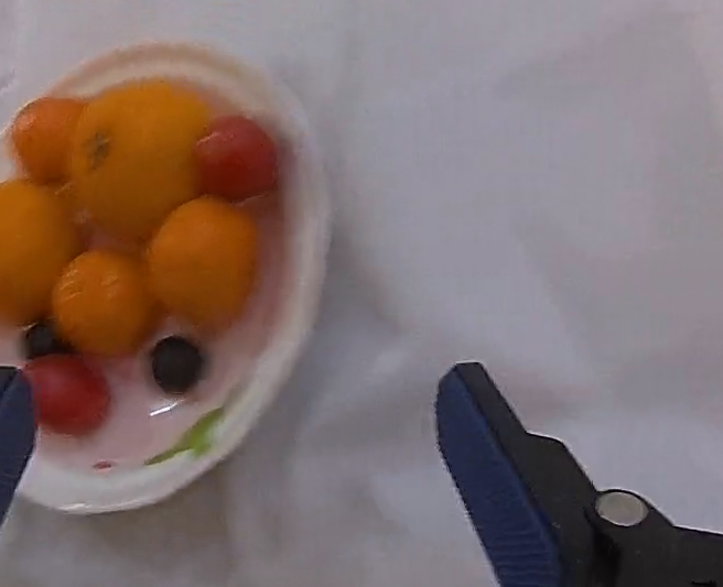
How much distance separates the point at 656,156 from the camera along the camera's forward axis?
0.194 meters

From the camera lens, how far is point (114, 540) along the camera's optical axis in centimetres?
24.7

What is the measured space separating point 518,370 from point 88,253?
0.539 feet

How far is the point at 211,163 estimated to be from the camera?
0.222 metres

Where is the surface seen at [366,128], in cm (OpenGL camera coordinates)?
(0.2, 5.6, -22.9)

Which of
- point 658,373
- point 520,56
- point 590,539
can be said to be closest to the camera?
point 590,539

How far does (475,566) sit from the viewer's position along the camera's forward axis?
19.5 cm

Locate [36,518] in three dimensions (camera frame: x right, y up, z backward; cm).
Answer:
(-13.5, -10.3, -26.1)

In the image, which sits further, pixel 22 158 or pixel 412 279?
pixel 22 158

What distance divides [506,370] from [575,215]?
5.2 cm

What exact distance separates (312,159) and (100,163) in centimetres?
7.7

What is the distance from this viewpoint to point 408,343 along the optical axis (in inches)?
8.45

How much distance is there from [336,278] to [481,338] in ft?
0.177

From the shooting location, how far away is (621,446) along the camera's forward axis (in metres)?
0.189

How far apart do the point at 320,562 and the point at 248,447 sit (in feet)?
0.159

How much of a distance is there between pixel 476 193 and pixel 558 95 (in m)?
0.043

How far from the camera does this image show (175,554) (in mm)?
238

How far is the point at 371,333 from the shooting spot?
0.725 feet

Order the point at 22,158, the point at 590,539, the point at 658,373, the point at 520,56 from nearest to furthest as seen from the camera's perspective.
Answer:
the point at 590,539
the point at 658,373
the point at 520,56
the point at 22,158

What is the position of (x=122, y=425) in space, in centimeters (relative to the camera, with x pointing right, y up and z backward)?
(-9.3, -5.5, -25.7)

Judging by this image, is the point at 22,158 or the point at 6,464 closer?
the point at 6,464

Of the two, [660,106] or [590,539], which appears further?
[660,106]

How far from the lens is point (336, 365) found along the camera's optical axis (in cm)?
22.6
